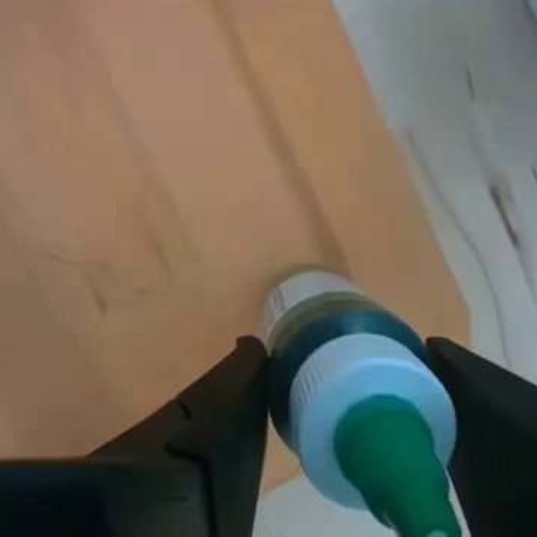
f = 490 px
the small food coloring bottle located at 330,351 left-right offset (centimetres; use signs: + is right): -0.5
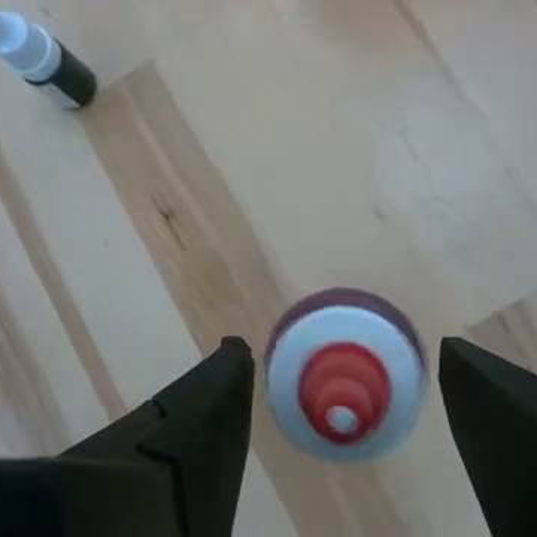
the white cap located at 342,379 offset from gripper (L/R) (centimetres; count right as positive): -0.4
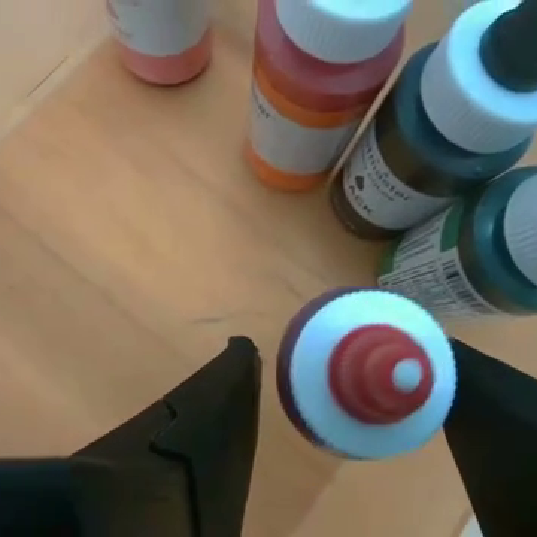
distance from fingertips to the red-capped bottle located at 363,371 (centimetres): 3.8
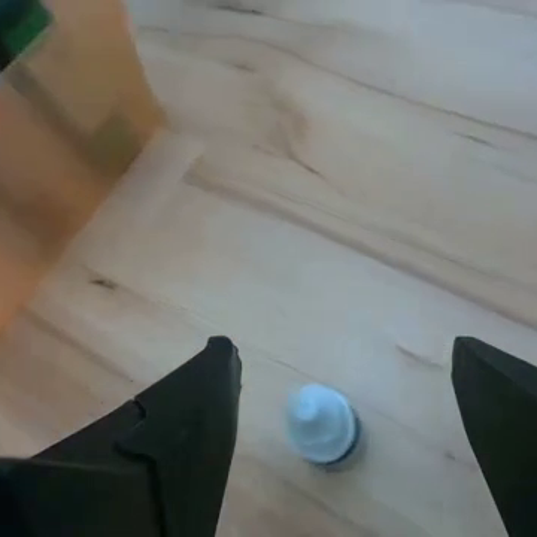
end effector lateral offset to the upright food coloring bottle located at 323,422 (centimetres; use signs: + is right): -0.6
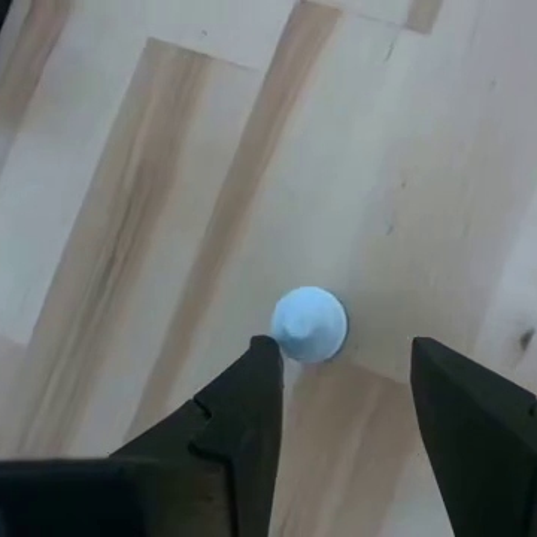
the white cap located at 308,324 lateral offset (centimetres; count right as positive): -0.9
